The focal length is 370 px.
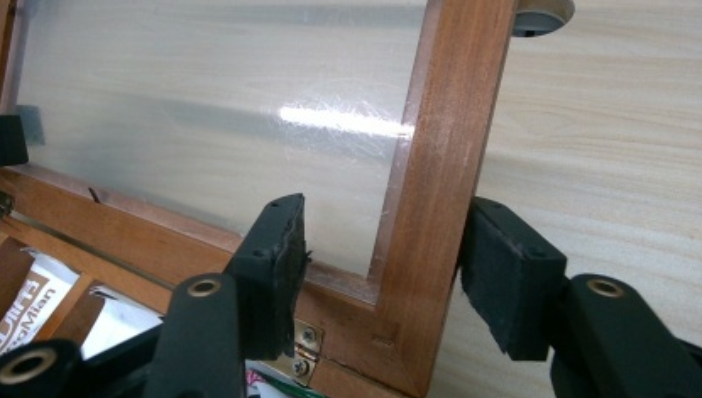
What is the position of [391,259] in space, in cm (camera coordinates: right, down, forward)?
(1.0, 1.5, 8.8)

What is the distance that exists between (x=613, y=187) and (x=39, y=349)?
0.631 feet

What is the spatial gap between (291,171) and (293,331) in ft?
0.44

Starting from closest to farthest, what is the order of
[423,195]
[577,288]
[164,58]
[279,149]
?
[577,288] < [423,195] < [279,149] < [164,58]

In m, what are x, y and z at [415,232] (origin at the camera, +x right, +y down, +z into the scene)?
(0.015, 0.008, 0.086)

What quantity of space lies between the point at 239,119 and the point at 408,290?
19.6 centimetres

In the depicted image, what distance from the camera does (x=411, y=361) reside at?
81 mm

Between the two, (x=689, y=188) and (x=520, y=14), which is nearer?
(x=689, y=188)

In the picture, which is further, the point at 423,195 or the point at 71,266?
the point at 71,266

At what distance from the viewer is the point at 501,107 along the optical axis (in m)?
0.20

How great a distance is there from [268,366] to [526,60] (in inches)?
8.13

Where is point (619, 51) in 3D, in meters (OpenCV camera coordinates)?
(0.143, -0.078, 0.194)

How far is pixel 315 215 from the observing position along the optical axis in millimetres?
188

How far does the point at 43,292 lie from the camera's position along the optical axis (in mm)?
162

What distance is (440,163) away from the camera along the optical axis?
85mm

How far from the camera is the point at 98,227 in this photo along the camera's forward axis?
155 mm

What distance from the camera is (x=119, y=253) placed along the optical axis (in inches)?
5.65

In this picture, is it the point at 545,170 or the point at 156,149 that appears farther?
the point at 156,149

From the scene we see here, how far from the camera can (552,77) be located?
0.645 ft

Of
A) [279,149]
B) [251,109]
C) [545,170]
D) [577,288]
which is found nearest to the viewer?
[577,288]

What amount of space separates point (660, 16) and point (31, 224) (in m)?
0.34

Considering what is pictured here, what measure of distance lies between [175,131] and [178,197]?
0.06m

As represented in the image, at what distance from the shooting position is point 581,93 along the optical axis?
18.7 cm
